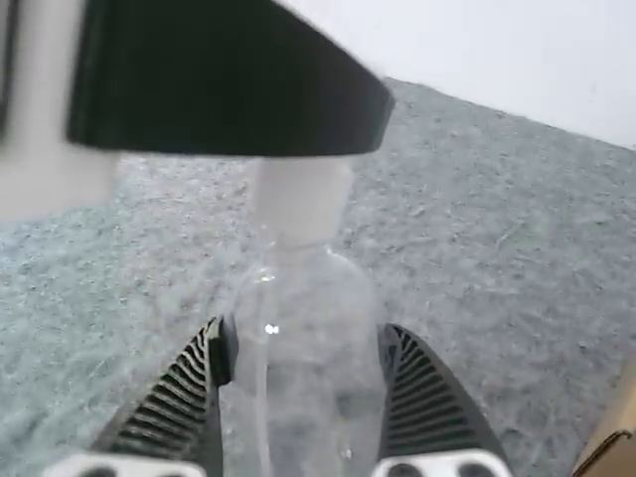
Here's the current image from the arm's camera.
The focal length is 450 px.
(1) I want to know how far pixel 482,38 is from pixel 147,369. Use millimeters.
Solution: 358 mm.
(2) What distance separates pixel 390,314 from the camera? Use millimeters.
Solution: 249 mm.
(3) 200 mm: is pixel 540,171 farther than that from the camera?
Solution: Yes.
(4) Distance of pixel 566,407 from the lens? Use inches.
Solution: 8.2 in.
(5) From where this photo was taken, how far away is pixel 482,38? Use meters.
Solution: 0.381 m.
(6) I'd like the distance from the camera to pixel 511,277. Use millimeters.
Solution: 264 mm.
